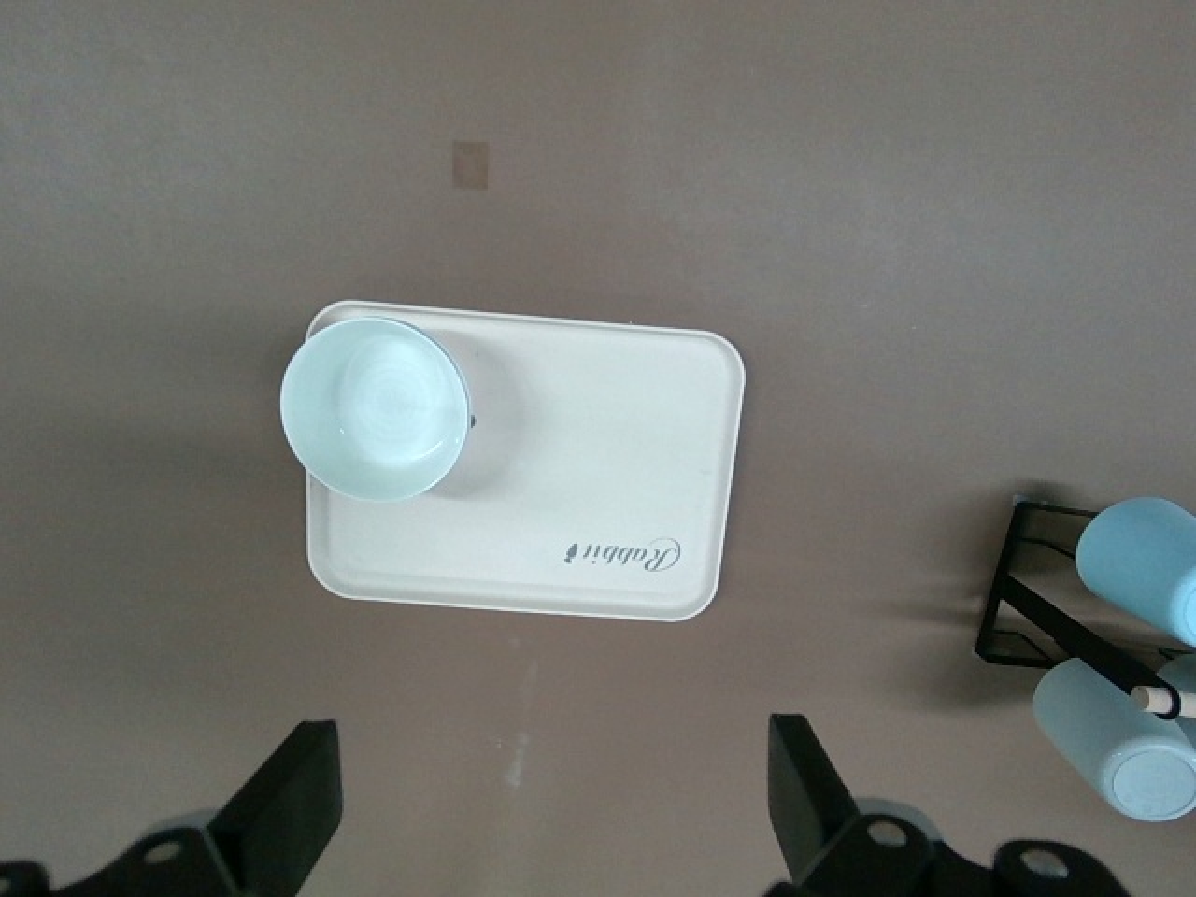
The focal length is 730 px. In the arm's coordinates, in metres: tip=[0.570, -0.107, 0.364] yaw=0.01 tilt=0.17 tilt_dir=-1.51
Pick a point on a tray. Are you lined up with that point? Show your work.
Tray: at (578, 469)
Going straight down, the gripper lands at: (583, 412)
Error right in the picture ≈ -0.005 m
Error up in the picture ≈ -0.042 m
Picture right, in the arm's axes = (cos(yaw), sin(yaw)) = (cos(0.01), sin(0.01)) = (1.000, 0.010)
Picture up, in the arm's axes = (-sin(yaw), cos(yaw)) = (-0.010, 1.000)
Move = error right × picture right + error up × picture up = -0.005 × (1.000, 0.010) + (-0.042) × (-0.010, 1.000) = (-0.005, -0.042) m
Target = tip + move = (0.570, -0.107) + (-0.005, -0.042) = (0.565, -0.149) m
Length of the move = √((-0.005)² + (-0.042)²) = 0.042 m
Lined up (within 0.02 m)? 0.042 ≥ 0.02, so no
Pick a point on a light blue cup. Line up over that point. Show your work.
Light blue cup: at (1139, 559)
Going straight down, the gripper lands at: (583, 412)
Error right in the picture ≈ 0.331 m
Error up in the picture ≈ -0.074 m
Picture right, in the arm's axes = (cos(yaw), sin(yaw)) = (cos(0.01), sin(0.01)) = (1.000, 0.010)
Picture up, in the arm's axes = (-sin(yaw), cos(yaw)) = (-0.010, 1.000)
Move = error right × picture right + error up × picture up = 0.331 × (1.000, 0.010) + (-0.074) × (-0.010, 1.000) = (0.332, -0.071) m
Target = tip + move = (0.570, -0.107) + (0.332, -0.071) = (0.902, -0.178) m
Length of the move = √(0.332² + (-0.071)²) = 0.340 m
Lined up before the move (within 0.02 m)? 0.340 ≥ 0.02, so no
